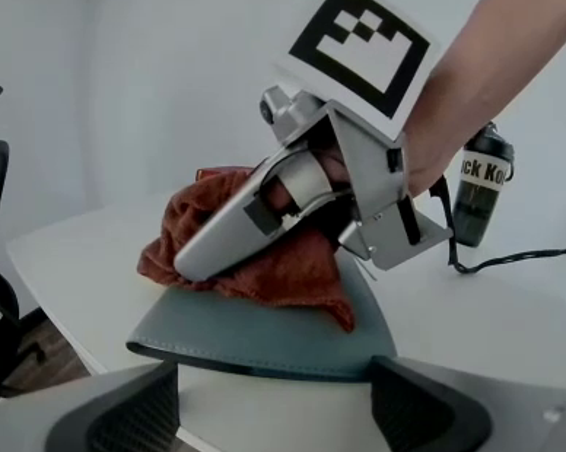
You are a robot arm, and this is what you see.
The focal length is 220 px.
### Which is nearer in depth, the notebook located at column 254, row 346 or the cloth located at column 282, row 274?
The notebook, I think.

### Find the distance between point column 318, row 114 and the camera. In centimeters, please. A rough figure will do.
Maybe 11 cm.

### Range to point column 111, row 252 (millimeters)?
I'd say 217 mm.

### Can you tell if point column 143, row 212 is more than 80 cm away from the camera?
No

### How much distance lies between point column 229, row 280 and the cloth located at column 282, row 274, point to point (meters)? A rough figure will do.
Estimated: 0.04 m.

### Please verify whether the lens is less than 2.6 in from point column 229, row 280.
No

